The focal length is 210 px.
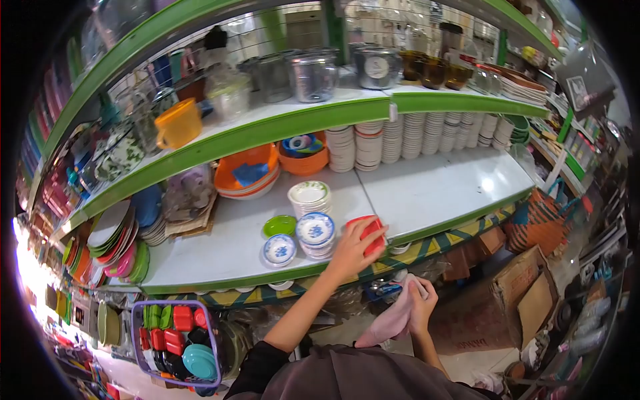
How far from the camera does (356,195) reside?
0.663m

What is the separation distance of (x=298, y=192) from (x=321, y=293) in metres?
0.251

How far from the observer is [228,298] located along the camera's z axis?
0.593 m

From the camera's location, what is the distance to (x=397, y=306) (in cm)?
40.8

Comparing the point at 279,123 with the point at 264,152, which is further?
the point at 264,152

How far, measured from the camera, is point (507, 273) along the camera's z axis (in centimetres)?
50.0

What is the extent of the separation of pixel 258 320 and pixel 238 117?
76.8cm

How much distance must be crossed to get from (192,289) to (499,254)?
1.315 meters

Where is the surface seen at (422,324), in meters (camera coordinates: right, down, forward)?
(0.203, 0.264, 0.351)

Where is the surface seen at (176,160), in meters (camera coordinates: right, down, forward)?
(-0.283, -0.076, 0.298)

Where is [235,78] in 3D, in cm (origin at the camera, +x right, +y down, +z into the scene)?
(-16.8, -22.5, 29.6)

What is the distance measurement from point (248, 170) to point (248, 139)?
414 millimetres

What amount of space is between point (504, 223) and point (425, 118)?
66.4 cm

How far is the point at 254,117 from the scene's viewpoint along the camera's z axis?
0.324 meters

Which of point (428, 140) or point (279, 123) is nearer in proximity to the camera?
point (279, 123)

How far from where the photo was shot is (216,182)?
0.621 meters

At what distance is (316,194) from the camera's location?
1.662 ft

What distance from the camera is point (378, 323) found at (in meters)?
0.416

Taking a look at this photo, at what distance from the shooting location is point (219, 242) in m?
0.580

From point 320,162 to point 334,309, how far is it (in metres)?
0.636
